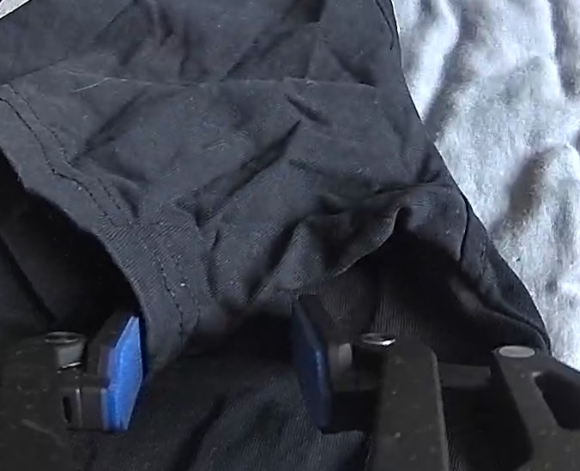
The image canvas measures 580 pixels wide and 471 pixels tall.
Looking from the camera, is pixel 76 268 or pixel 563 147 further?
pixel 563 147

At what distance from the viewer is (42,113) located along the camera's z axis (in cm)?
16.0

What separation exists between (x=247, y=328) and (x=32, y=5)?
14.1 cm

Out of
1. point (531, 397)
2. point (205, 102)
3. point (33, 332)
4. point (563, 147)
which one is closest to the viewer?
point (531, 397)

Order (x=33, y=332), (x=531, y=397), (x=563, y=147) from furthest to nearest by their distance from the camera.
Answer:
(x=563, y=147) > (x=33, y=332) > (x=531, y=397)

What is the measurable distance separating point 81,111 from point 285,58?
67 millimetres

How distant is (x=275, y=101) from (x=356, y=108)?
24mm

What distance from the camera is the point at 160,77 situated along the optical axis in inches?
7.39

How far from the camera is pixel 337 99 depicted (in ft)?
0.604

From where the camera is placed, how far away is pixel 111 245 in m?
0.143

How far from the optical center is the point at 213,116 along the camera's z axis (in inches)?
6.83

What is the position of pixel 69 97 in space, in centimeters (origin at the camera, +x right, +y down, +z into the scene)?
(-6.1, -3.8, 16.8)

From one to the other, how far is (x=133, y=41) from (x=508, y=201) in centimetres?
13.1

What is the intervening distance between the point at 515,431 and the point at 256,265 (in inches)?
3.66

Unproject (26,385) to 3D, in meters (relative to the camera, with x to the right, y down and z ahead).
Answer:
(-0.033, 0.020, 0.075)

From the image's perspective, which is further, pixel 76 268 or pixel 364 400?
pixel 76 268

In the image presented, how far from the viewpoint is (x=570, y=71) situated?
0.228m

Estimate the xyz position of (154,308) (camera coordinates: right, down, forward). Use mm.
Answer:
(-30, 17, 140)

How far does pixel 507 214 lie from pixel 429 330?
6.3cm

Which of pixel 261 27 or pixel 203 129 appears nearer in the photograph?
pixel 203 129

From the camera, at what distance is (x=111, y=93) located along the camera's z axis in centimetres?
17.4

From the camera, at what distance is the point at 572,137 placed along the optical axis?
20.7 cm

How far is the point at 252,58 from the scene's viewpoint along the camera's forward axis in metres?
0.198
